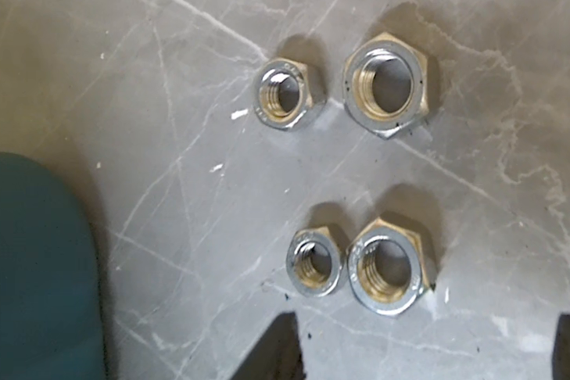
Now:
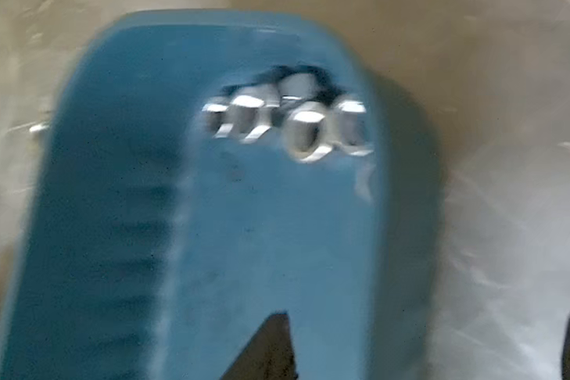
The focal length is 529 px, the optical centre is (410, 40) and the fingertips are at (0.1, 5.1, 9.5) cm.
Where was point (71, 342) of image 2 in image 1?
out of view
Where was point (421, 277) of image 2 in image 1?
[71, 376]
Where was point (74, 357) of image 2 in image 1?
out of view
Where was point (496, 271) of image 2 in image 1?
[173, 331]
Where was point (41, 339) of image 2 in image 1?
out of view
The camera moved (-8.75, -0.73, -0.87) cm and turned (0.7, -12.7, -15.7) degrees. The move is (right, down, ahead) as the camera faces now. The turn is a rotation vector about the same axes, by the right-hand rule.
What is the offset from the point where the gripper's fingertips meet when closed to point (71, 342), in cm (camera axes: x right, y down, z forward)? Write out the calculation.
Same point in image 1: out of view, so can't triangulate
Depth by eye: about 22.7 cm
Right of the camera: about -14.6 cm
Down from the camera: about 12.1 cm
From the fingertips = (right, down, depth) - fingertips = (-14.6, 12.1, 22.7) - (0.1, 5.1, 9.5) = (-14.7, 7.0, 13.2) cm
Between the fingers? no
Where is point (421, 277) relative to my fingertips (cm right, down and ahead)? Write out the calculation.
Same point in image 1: (71, 376)
Lens distortion: small
Corrected for the turn = (71, 376) rotated by (-0.7, 12.7, 15.7) degrees = (148, 266)
Parallax in x = 148 - 421 = -273 px
Pixels from centre = 148 - 410 = -262 px
Depth = (focal length * move right - pixels from centre * move ahead) / parallax = (529 * (-8.75) - (-262) * (-0.87)) / (-273) = (-4628.75 - 227.94) / (-273) = -4856.69 / (-273) = 17.8 cm
Right of the camera: about 0.4 cm
Down from the camera: about 7.4 cm
From the fingertips = (right, down, depth) - fingertips = (0.4, 7.4, 17.8) - (0.1, 5.1, 9.5) = (0.3, 2.3, 8.3) cm
Between the fingers? no
